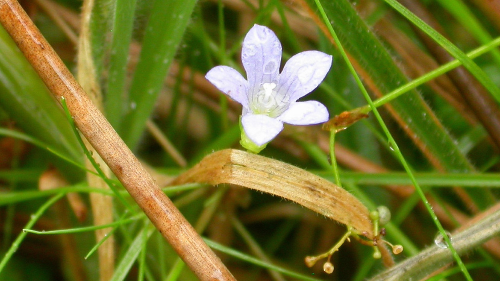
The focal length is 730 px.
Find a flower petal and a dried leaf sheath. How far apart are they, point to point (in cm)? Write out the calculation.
Flower petal: pixel (261, 56), depth ≈ 5.9 cm
Dried leaf sheath: pixel (281, 185), depth ≈ 5.8 cm
Offset across the image ≈ 1.0 cm
Depth offset = 5.9 - 5.8 = 0.1 cm
Distance = √(offset across the image² + depth offset²) = √(1.0² + 0.1²) = 1.0 cm
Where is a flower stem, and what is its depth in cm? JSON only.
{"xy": [333, 158], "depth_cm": 6.1}
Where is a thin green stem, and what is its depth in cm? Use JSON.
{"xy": [92, 159], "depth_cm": 5.9}
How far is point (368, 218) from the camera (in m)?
0.059
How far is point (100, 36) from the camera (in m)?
0.068
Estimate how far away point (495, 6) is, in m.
0.068
